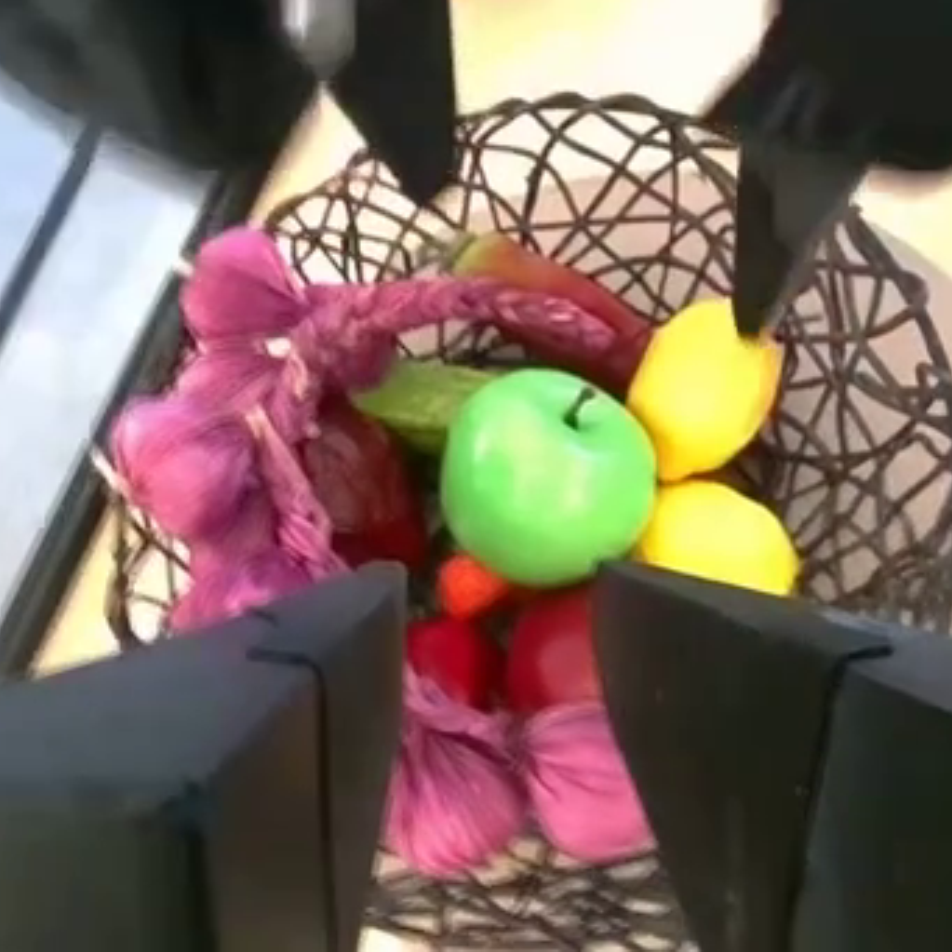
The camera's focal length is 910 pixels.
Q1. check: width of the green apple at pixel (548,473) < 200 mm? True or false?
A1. true

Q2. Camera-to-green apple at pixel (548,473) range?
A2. 313 mm

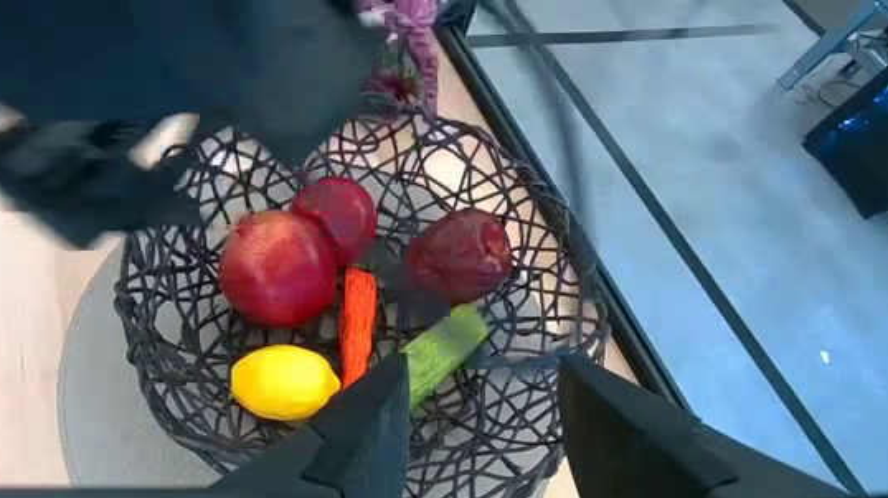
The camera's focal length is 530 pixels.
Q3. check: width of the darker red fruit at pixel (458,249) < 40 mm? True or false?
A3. false

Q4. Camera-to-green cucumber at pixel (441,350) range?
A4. 393 mm

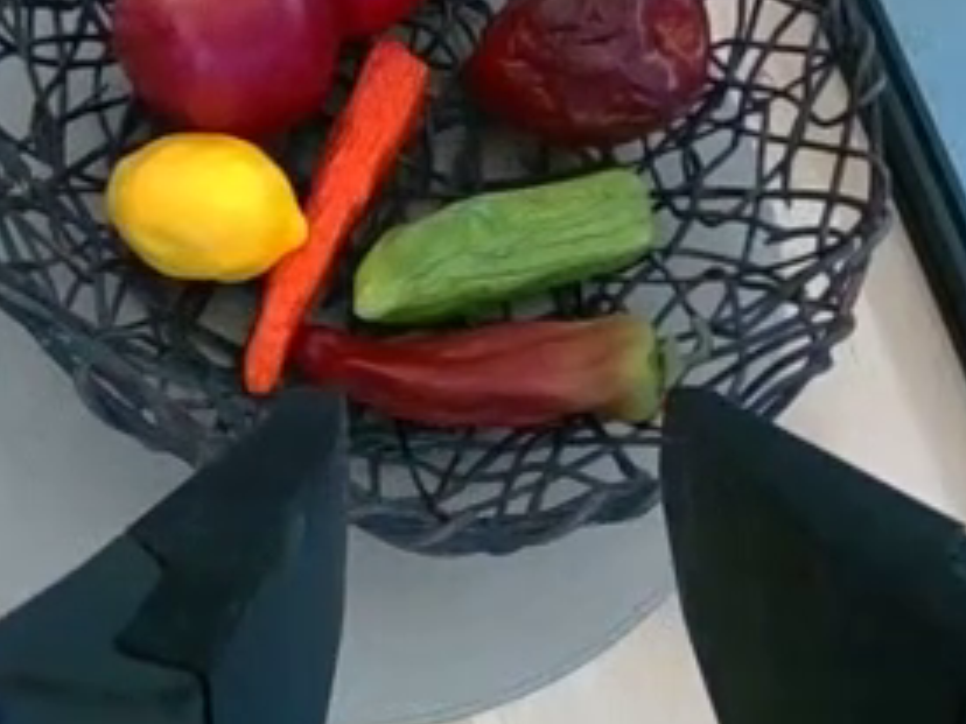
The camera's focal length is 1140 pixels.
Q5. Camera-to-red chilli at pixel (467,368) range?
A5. 385 mm

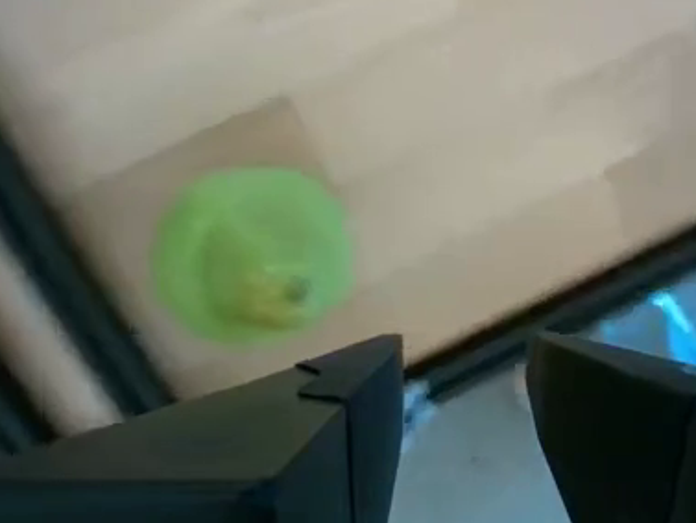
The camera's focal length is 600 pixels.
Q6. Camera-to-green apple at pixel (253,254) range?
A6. 278 mm

